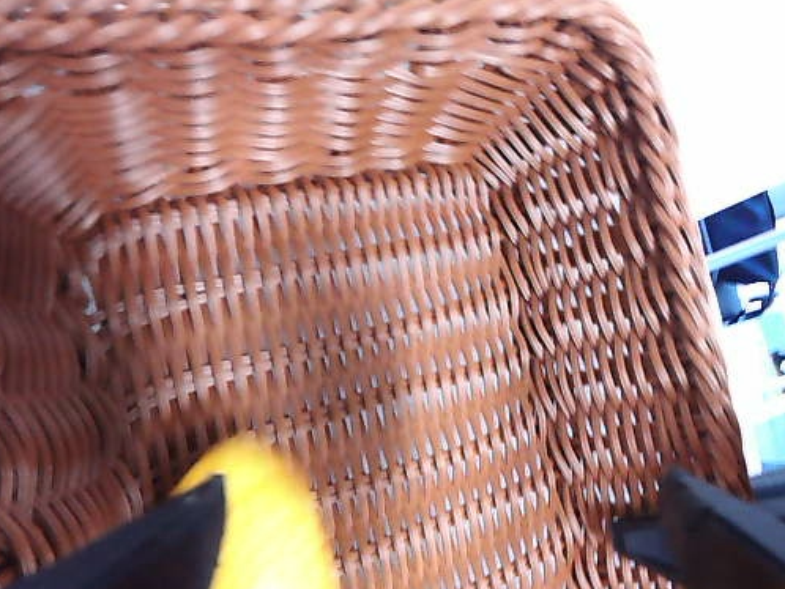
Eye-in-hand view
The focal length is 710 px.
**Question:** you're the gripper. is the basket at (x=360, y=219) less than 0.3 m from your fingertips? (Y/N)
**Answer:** Y

